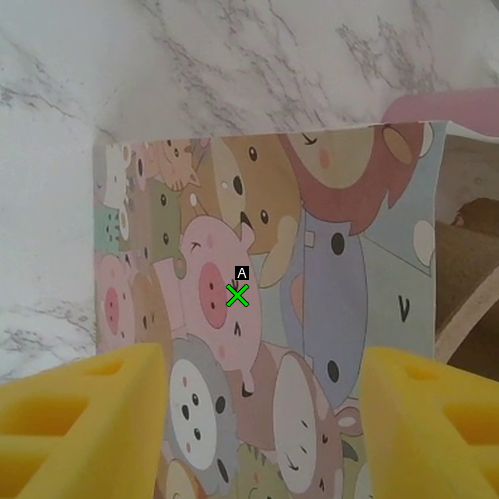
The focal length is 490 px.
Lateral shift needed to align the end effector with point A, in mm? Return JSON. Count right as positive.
{"right_mm": -12}

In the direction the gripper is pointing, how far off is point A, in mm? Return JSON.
{"value_mm": 86}

